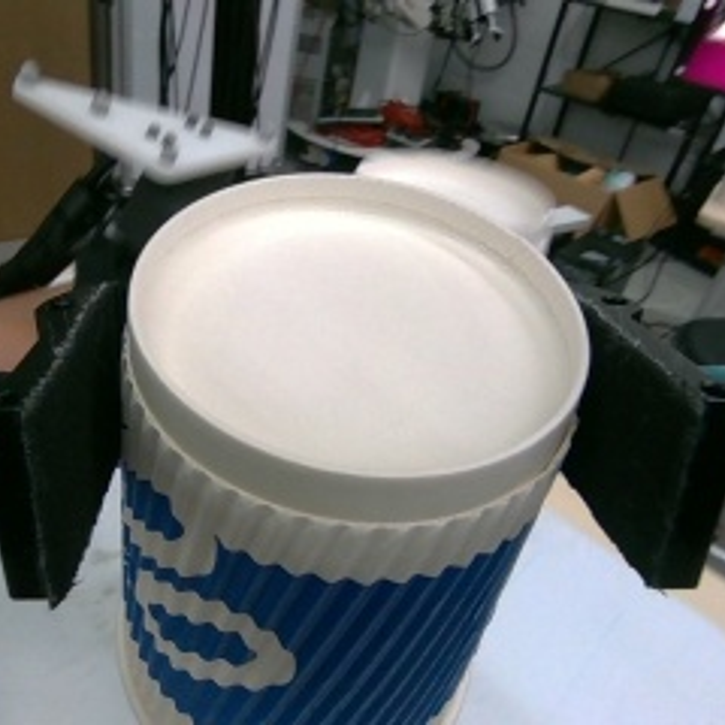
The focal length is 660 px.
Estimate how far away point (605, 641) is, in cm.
48.0
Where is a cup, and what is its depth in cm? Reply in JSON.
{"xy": [354, 360], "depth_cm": 8.5}
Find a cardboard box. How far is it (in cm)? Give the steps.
Pixel: (632, 209)
Opposite edges: (499, 155), (674, 220)
Span in pixels = √((674 - 499)² + (220 - 155)²) = 187 px
Actual span ≈ 73.3 cm
Depth = focal length · actual span / span in pixels = 660 · 73.3 / 187 = 258.7 cm
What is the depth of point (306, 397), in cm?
8.0
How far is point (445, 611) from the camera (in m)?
0.09
